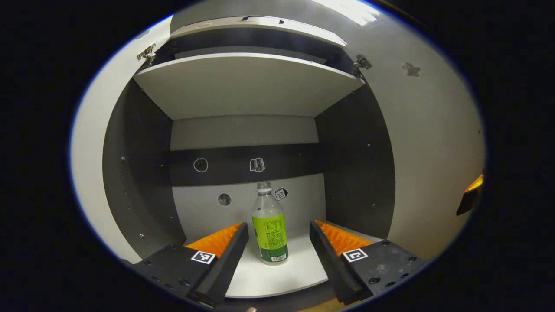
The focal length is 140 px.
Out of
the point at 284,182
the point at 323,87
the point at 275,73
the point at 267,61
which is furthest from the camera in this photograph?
the point at 284,182

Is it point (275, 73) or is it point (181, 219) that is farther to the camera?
point (181, 219)

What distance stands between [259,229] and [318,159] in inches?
12.85

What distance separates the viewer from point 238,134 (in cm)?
40.1

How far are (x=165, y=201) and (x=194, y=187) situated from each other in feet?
0.334

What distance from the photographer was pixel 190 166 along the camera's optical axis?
34.7 cm

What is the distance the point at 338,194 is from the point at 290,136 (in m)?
0.262

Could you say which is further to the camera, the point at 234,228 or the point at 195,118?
the point at 195,118

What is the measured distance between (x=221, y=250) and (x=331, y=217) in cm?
43.7

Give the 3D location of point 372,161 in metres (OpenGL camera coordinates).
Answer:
(0.217, -0.010, -0.263)

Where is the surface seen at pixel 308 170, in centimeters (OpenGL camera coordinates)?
(10.1, -4.7, -44.5)

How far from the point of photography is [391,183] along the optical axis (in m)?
0.208

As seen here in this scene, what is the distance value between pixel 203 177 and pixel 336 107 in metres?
0.457

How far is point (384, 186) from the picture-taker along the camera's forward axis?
0.226m

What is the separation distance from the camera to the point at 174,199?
0.315 meters

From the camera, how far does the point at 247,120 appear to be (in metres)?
0.415

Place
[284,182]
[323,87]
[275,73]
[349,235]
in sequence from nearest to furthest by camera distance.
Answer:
[349,235] → [275,73] → [323,87] → [284,182]

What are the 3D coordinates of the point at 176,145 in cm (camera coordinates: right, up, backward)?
(-30.9, 4.4, -34.2)

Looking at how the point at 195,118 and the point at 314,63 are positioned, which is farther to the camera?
the point at 195,118

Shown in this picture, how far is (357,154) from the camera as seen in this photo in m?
0.308

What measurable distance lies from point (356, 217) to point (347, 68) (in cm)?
46.4

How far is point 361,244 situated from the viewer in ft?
0.256

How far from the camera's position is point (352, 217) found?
1.061 feet
